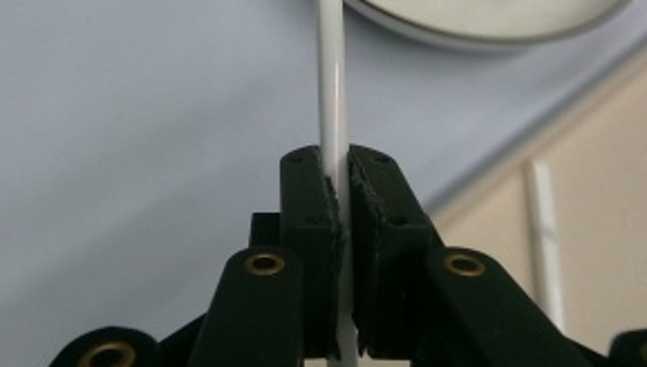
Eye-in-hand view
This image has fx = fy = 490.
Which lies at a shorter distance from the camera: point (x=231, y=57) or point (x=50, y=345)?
Point (x=50, y=345).
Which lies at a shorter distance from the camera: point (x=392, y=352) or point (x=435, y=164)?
Point (x=392, y=352).
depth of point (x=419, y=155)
Approx. 211 mm.
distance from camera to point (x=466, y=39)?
Approx. 201 mm.
